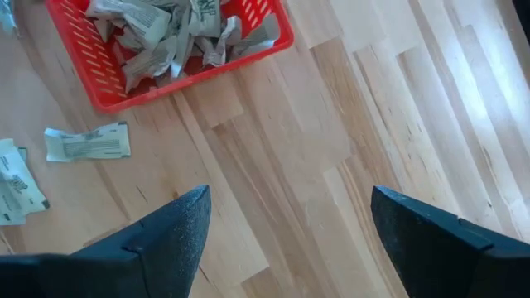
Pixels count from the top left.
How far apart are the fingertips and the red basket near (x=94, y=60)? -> roughly 183 mm
